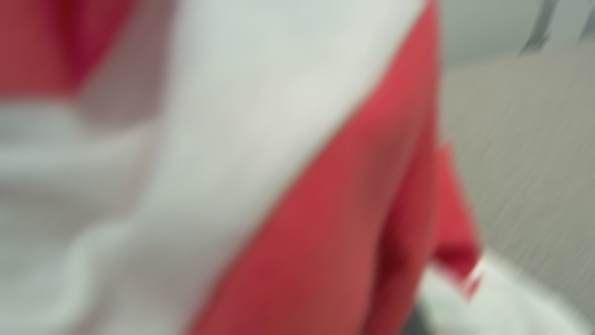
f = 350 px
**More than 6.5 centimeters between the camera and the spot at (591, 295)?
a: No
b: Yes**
b

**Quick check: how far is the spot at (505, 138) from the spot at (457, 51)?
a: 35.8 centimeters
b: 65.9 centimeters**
b

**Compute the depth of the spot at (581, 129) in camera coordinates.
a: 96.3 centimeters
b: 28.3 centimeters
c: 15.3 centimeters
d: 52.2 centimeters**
b

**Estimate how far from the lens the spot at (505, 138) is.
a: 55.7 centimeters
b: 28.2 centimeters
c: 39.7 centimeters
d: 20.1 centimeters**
b

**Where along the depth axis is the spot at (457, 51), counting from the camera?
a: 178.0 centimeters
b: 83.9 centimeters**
b

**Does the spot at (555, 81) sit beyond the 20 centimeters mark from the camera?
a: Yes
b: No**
a

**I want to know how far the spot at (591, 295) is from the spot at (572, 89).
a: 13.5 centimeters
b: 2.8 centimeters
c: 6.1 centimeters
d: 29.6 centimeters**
d

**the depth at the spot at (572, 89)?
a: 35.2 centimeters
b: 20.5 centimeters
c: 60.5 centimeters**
a

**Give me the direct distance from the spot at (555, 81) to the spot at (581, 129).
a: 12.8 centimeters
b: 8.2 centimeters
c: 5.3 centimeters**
a

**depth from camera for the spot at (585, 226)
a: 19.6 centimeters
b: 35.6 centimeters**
a

